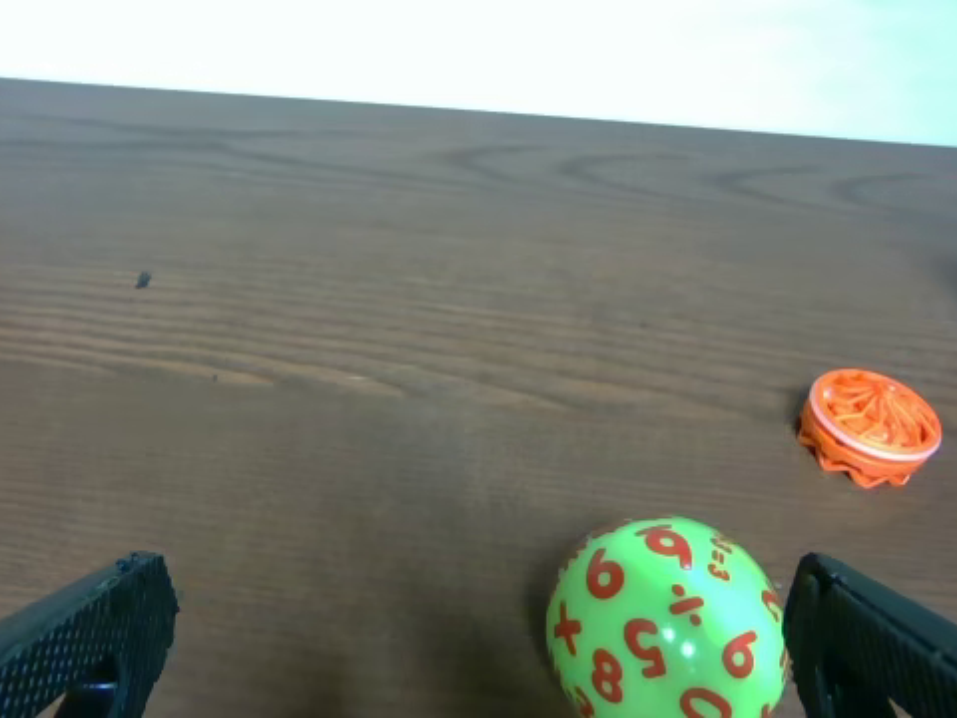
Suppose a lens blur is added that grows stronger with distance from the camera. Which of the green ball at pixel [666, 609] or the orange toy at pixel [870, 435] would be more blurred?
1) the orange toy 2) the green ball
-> 1)
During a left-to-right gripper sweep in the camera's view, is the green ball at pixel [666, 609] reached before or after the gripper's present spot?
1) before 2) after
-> 2)
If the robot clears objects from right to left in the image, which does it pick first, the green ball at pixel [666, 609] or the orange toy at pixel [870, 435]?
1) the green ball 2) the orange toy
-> 2)
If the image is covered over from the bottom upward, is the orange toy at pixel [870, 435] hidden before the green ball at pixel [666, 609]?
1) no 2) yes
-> 1)
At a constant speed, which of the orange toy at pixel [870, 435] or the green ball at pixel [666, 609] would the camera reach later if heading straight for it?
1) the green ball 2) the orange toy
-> 2)
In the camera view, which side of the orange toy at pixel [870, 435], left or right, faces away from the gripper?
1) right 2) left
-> 1)
